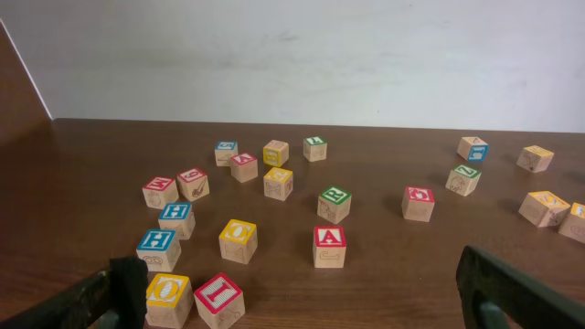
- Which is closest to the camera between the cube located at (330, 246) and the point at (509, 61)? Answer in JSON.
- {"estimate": "cube located at (330, 246)"}
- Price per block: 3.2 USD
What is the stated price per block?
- 3.2 USD
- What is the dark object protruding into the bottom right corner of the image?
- A black gripper finger
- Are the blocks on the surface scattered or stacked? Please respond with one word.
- Scattered
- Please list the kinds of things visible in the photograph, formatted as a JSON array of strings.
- ["letter blocks", "dark brown wooden surface", "white wall", "black gripper fingers"]
